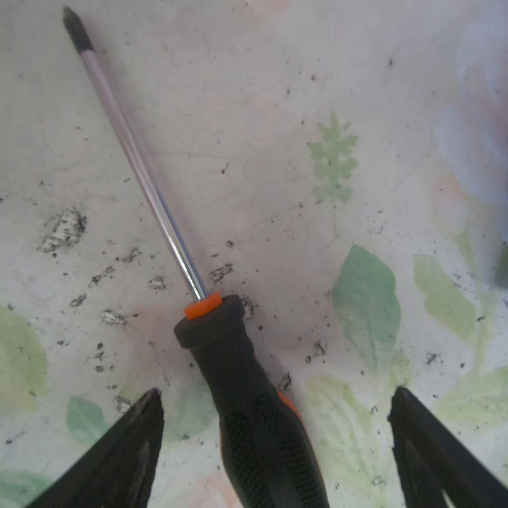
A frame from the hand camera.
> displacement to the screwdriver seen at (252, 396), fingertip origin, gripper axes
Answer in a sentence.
0.009 meters to the left, 0.001 meters up and 0.004 meters forward to get there.
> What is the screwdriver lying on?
A pale surface with a leaf pattern.
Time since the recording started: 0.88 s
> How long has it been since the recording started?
0.88 s
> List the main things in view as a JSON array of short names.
["screwdriver", "leaf-patterned surface", "gripper fingers"]
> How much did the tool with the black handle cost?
The photo can't show its price.
